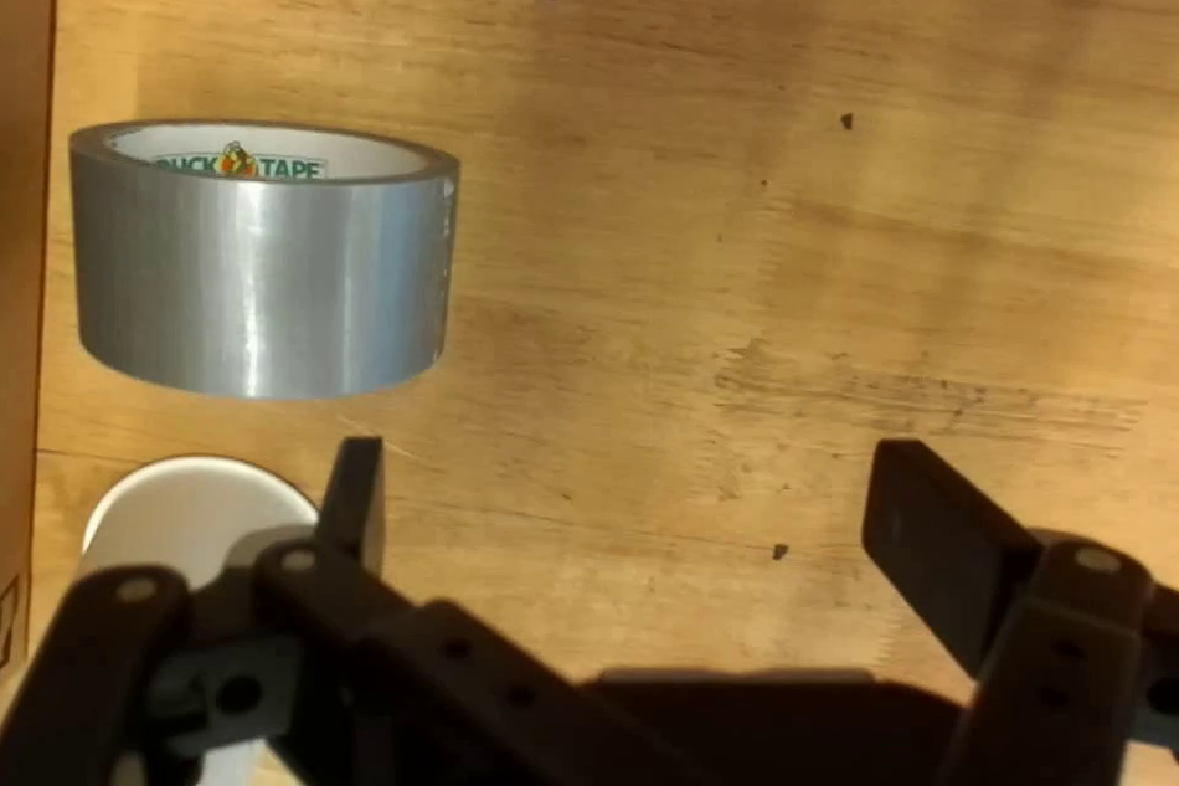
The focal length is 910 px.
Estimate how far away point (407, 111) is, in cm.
26.3
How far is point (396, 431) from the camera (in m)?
0.30
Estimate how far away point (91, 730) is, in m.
0.09
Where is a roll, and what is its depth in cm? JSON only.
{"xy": [263, 231], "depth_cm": 18.1}
